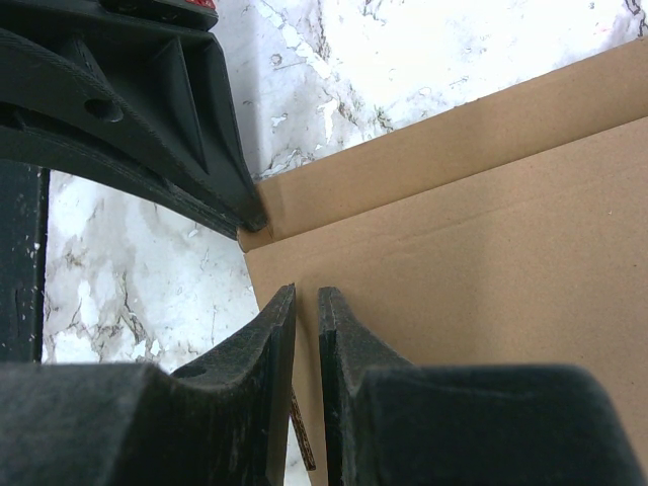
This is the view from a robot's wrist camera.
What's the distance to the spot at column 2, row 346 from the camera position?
251 mm.
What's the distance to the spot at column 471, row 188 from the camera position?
137 mm.
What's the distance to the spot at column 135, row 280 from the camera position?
221 mm.
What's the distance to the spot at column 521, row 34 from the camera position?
163 mm.
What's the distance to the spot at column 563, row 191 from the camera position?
129 mm.
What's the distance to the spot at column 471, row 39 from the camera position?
169 mm.
